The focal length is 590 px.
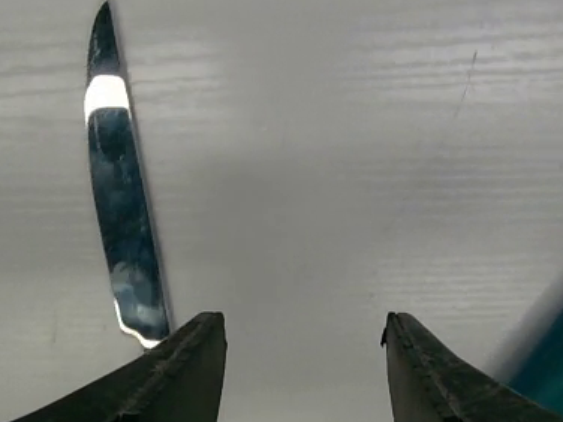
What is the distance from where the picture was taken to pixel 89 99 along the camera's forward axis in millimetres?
201

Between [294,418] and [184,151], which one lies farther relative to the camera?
[294,418]

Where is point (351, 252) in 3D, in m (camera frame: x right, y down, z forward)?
(0.026, 0.015, 0.213)

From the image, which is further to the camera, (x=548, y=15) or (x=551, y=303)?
(x=551, y=303)

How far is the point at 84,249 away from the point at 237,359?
0.224 feet

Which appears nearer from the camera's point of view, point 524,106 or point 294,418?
point 524,106

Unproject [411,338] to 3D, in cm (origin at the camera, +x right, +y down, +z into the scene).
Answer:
(2.6, 2.6, 11.5)

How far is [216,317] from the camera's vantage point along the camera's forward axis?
0.458ft

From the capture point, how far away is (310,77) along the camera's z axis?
0.201 meters

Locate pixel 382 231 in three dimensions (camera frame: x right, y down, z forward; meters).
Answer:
(0.037, 0.007, 0.212)

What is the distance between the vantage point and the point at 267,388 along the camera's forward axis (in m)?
0.223

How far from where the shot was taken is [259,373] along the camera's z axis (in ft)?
0.727

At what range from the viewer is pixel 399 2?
196 millimetres

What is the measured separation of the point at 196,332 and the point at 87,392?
0.110 feet

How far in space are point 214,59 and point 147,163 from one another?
42 mm

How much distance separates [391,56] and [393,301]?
0.088 metres

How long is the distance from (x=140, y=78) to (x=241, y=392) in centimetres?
12.0

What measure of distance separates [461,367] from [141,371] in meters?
0.055

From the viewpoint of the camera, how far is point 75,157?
205 millimetres

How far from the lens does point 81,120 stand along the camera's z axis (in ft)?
0.664

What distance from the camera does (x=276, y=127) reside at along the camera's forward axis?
20.4 centimetres
